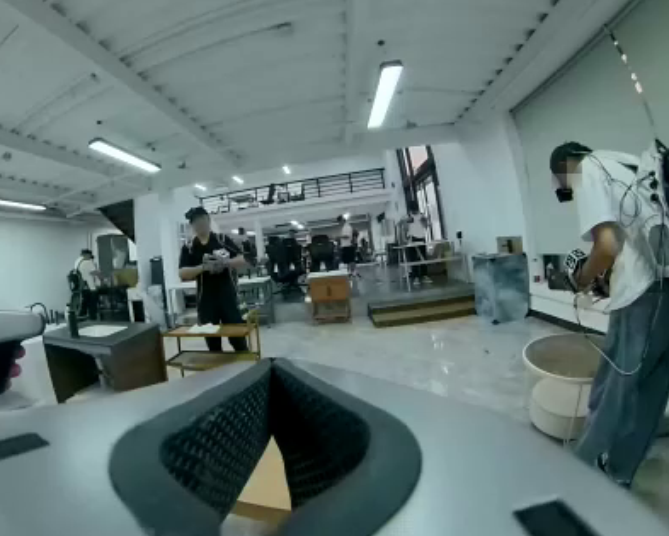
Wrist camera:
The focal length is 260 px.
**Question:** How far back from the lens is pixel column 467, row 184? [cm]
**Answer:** 393.2 centimetres.

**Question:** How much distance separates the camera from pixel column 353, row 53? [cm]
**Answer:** Around 177.5 centimetres.

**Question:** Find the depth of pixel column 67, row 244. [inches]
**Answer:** Estimated at 135.6 inches.

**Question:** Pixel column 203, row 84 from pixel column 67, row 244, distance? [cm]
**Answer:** Estimated: 463.4 centimetres.

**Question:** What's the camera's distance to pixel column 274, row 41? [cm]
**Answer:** Depth: 157.9 centimetres.

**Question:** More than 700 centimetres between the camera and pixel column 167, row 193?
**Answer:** no

